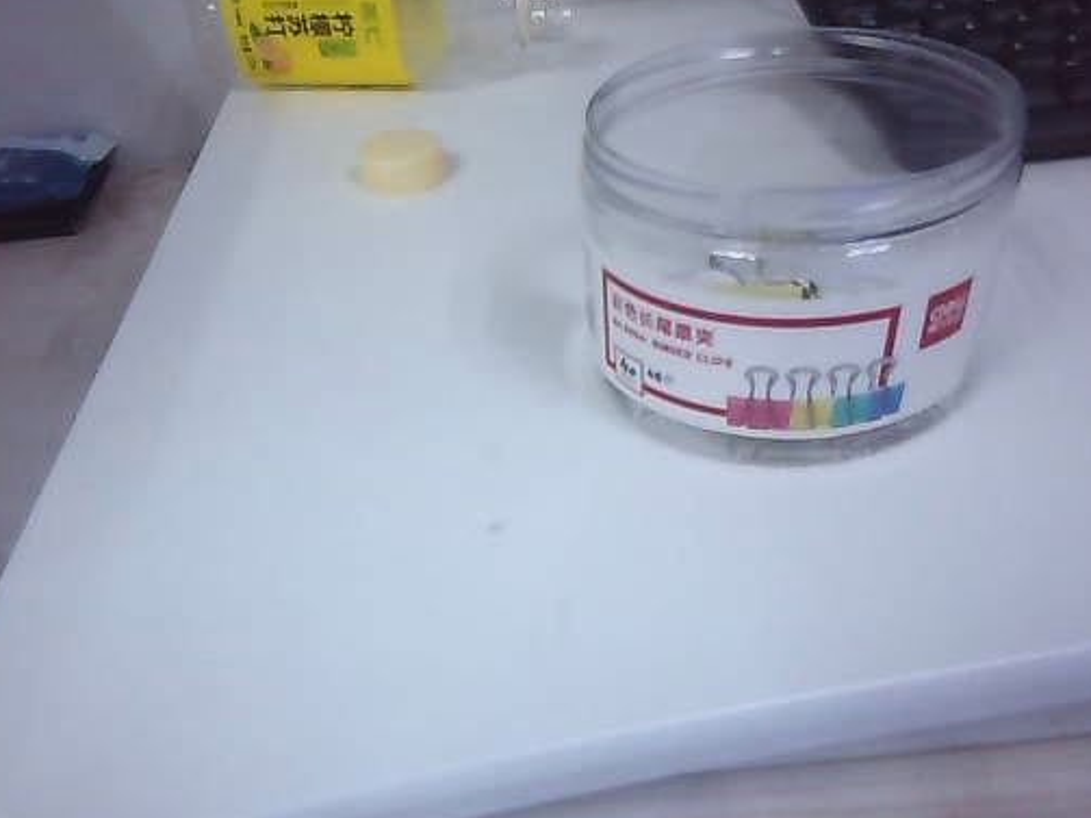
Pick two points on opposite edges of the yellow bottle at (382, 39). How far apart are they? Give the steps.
Actual span: about 14.6 cm
Edges: (230, 39), (552, 39)
Apparent span = 552 - 230 = 322 px
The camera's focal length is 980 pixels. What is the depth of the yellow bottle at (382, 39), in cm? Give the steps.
Distance = focal length * actual span / apparent span = 980 * 14.6 / 322 = 44.4 cm
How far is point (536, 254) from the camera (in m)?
0.32
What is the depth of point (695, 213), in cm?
20.0
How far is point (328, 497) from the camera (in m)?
0.24
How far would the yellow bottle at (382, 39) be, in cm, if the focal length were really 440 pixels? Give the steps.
Distance = focal length * actual span / apparent span = 440 * 14.6 / 322 = 20.0 cm
